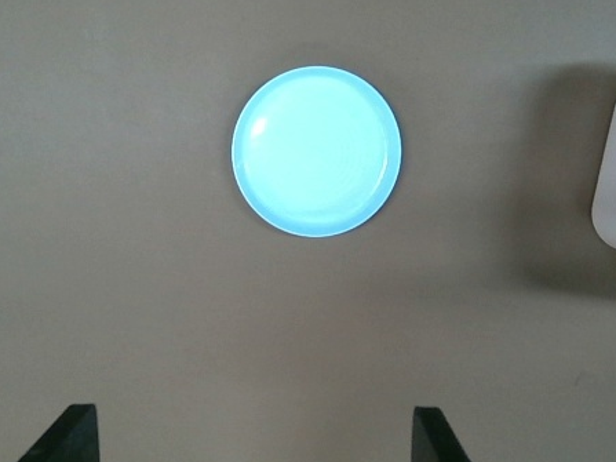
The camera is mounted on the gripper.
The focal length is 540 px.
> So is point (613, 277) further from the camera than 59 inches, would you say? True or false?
false
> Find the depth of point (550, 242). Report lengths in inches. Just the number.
24.5
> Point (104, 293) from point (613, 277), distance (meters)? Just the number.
0.602
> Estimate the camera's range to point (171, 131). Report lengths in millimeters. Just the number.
604
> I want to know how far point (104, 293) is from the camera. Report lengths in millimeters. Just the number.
633
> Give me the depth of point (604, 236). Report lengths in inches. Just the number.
23.5
